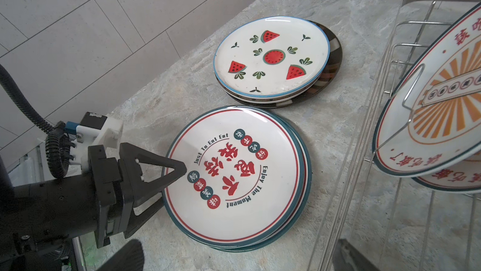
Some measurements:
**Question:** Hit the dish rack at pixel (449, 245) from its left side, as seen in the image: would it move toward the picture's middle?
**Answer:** no

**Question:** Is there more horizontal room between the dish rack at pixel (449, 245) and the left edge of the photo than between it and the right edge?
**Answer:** yes

